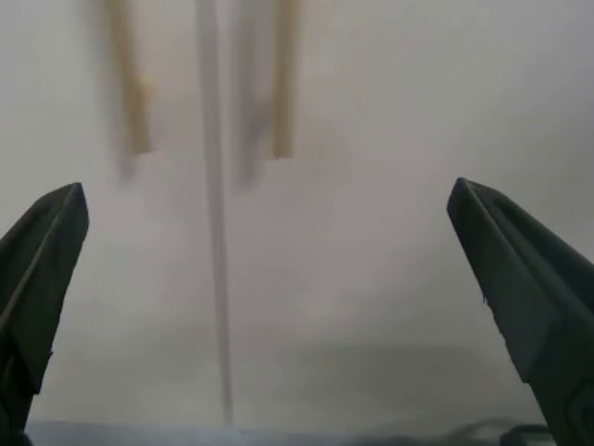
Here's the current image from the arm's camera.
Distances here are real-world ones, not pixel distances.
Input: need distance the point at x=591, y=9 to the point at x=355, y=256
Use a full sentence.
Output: The direct distance between the point at x=591, y=9 and the point at x=355, y=256 works out to 20.6 cm.
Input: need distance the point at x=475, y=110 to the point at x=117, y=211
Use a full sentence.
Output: The direct distance between the point at x=475, y=110 and the point at x=117, y=211 works out to 23.5 cm.
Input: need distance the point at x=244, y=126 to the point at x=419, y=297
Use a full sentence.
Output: The direct distance between the point at x=244, y=126 and the point at x=419, y=297 works out to 22.7 cm.
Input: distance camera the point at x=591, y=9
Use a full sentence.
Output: In this image, the depth of the point at x=591, y=9 is roughly 25.1 cm.
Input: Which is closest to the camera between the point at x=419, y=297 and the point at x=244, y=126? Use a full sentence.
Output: Of the point at x=419, y=297 and the point at x=244, y=126, nearest the camera position is the point at x=244, y=126.
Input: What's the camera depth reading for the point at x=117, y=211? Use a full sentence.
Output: As far as I can tell, the point at x=117, y=211 is 32.8 cm from the camera.
